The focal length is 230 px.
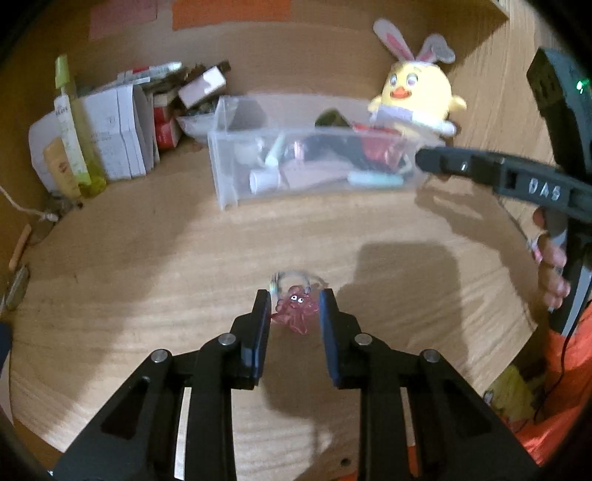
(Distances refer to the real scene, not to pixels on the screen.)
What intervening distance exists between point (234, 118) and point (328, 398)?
33.9 centimetres

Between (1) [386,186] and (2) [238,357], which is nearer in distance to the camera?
(2) [238,357]

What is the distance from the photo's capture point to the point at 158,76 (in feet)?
0.628

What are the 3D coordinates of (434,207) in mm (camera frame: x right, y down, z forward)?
(173, -39, 243)

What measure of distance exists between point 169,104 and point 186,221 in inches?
8.23

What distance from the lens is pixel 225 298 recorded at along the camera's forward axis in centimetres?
15.1

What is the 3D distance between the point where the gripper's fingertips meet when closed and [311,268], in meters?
0.046

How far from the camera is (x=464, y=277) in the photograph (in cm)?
17.1

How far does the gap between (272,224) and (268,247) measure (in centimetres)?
2.8

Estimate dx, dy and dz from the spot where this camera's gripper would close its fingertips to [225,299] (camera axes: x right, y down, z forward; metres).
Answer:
(-0.049, 0.007, 0.019)

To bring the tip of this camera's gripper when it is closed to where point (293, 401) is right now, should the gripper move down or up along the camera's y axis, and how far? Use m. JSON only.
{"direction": "down", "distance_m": 0.058}

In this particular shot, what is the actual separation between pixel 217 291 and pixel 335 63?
0.449 meters

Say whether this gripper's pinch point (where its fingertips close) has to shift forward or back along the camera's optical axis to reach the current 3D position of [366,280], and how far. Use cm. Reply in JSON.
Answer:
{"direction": "forward", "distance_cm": 3.7}

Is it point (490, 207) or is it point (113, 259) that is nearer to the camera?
point (113, 259)

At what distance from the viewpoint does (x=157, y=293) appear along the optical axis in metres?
0.147

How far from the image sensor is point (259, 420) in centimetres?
9.6

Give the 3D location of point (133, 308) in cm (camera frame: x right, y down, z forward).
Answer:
(-12.3, 5.2, 13.4)

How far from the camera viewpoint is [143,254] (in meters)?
0.170

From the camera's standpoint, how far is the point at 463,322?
139 millimetres

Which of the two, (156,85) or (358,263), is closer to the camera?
(358,263)

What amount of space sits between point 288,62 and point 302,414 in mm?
484

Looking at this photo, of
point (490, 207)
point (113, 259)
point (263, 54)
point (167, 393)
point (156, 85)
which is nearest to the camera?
point (167, 393)

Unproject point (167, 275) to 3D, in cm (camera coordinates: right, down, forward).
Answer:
(-10.1, 2.8, 15.8)

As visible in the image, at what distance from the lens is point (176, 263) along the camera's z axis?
16.7 cm

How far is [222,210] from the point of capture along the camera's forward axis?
8.43 inches

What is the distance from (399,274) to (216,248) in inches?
6.02

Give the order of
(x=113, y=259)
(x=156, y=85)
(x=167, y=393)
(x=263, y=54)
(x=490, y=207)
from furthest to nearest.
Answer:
(x=263, y=54) > (x=490, y=207) > (x=156, y=85) > (x=113, y=259) > (x=167, y=393)
